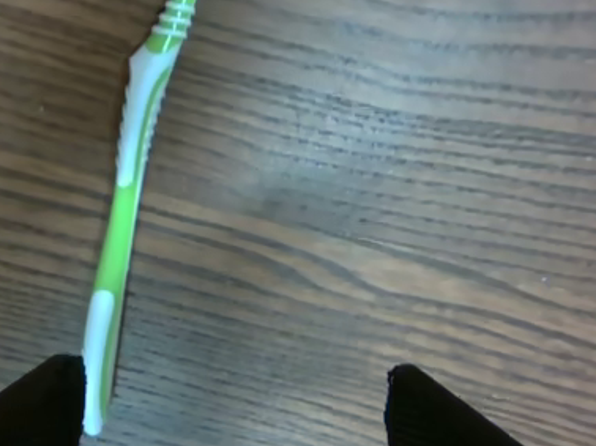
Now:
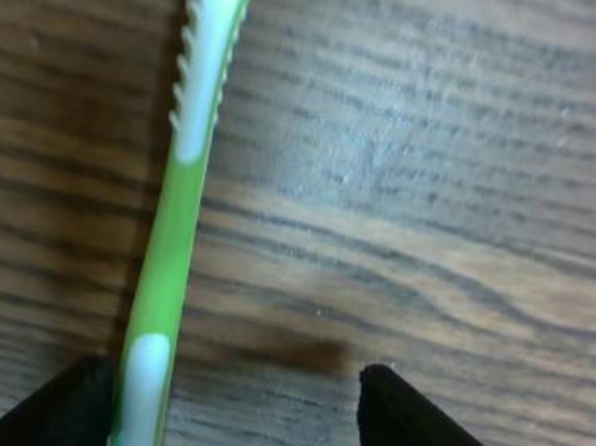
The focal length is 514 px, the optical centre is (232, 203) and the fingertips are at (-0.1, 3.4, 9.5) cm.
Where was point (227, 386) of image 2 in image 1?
[167, 327]
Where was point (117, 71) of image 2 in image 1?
[94, 127]
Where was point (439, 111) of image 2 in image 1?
[306, 151]
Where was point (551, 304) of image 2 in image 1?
[385, 278]
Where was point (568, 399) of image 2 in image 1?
[399, 340]
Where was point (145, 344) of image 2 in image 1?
[99, 296]
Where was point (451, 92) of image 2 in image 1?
[314, 138]
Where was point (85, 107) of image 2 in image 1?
[74, 150]
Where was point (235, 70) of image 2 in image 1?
[166, 126]
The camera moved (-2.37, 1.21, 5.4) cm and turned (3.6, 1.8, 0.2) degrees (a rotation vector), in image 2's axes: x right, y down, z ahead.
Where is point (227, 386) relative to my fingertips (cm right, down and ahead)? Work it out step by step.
Match in image 1: (167, 327)
Lens distortion: small
With the camera's turn undone = (167, 327) rotated by (-3.6, -1.8, -0.2) degrees = (150, 363)
Shift in x = 150 - 227 = -77 px
Pixels from centre = 150 - 232 = -82 px
Depth = (focal length * move right - pixels from centre * move ahead) / shift = (514 * (-2.37) - (-82) * 5.4) / (-77) = (-1218.18 - (-442.8)) / (-77) = -775.38 / (-77) = 10.1 cm
Right of the camera = (x - centre x) * depth / focal length = (227 - 232) * 10.1 / 514 = -0.1 cm
Down from the camera = (y - centre y) * depth / focal length = (386 - 203) * 10.1 / 514 = 3.6 cm
Offset = (right, down, depth) - fingertips = (-0.1, 3.6, 10.1) - (-0.1, 3.4, 9.5) = (0.0, 0.2, 0.6) cm
Between the fingers? yes
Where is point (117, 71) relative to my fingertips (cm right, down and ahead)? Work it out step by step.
Match in image 1: (94, 127)
Lens distortion: small
With the camera's turn undone = (94, 127) rotated by (-3.6, -1.8, -0.2) degrees = (77, 160)
Shift in y = 160 - 71 = 89 px
Pixels from centre = 160 - 203 = -43 px
Depth = (focal length * move down - pixels from centre * move ahead) / shift = (514 * 1.21 - (-43) * 5.4) / 89 = (621.94 - (-232.2)) / 89 = 854.14 / 89 = 9.6 cm
Right of the camera = (x - centre x) * depth / focal length = (117 - 232) * 9.6 / 514 = -2.1 cm
Down from the camera = (y - centre y) * depth / focal length = (71 - 203) * 9.6 / 514 = -2.5 cm
Offset = (right, down, depth) - fingertips = (-2.1, -2.5, 9.6) - (-0.1, 3.4, 9.5) = (-2.0, -5.9, 0.1) cm
Between the fingers? no
